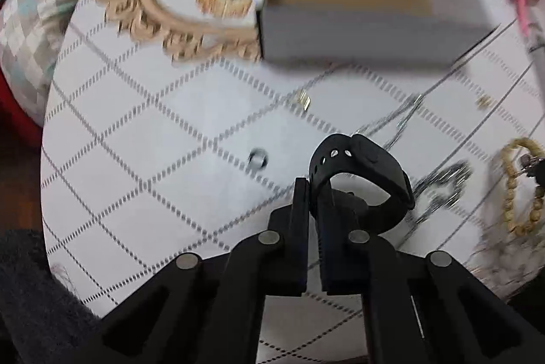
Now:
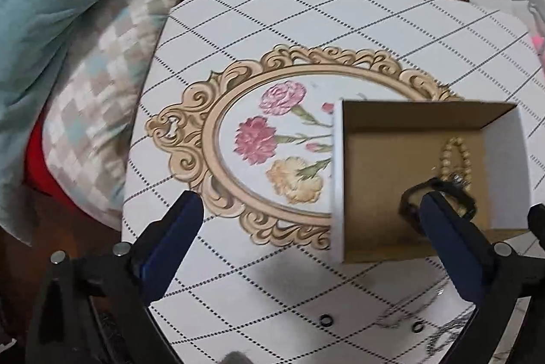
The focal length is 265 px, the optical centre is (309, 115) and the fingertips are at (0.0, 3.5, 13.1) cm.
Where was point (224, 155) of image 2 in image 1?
out of view
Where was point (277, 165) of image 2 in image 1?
out of view
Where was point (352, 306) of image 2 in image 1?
[288, 139]
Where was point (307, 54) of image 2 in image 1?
out of view
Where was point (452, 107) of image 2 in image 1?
out of view
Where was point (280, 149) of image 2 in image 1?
out of view
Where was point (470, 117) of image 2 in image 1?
out of view
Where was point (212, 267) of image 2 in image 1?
[128, 102]
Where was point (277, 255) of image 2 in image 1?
[199, 74]
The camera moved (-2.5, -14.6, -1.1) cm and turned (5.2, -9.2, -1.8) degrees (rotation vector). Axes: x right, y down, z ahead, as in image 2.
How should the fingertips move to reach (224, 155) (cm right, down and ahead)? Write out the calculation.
Same point in image 1: out of view, so can't triangulate
Estimated depth ~ 25.4 cm
Right of the camera ~ -8.6 cm
Down from the camera ~ 4.0 cm
From the fingertips = (right, down, depth) - fingertips = (-8.6, 4.0, 25.4) - (0.0, 3.5, 13.1) = (-8.6, 0.5, 12.3) cm
Between the fingers? no
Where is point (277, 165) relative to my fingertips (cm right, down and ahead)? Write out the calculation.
Same point in image 1: out of view, so can't triangulate
Estimated depth ~ 25.0 cm
Right of the camera = (x - centre x) * depth / focal length = (277 - 309) * 25.0 / 265 = -3.0 cm
Down from the camera = (y - centre y) * depth / focal length = (165 - 115) * 25.0 / 265 = 4.7 cm
From the fingertips = (right, down, depth) - fingertips = (-3.0, 4.7, 25.0) - (0.0, 3.5, 13.1) = (-3.0, 1.2, 11.9) cm
Between the fingers? no
